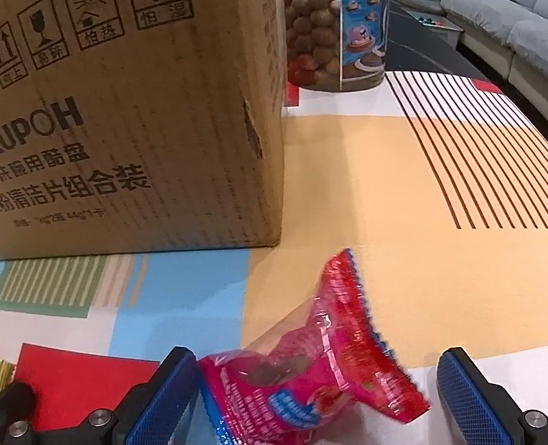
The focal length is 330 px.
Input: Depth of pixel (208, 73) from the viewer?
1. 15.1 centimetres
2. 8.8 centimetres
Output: 2
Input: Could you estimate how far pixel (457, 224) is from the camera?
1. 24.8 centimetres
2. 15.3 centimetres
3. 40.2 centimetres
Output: 2
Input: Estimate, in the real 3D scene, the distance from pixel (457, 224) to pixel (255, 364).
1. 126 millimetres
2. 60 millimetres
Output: 1
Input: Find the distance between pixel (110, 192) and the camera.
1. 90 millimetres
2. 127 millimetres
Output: 2
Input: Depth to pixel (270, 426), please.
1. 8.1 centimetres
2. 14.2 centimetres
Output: 1
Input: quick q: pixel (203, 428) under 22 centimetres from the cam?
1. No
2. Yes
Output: 2
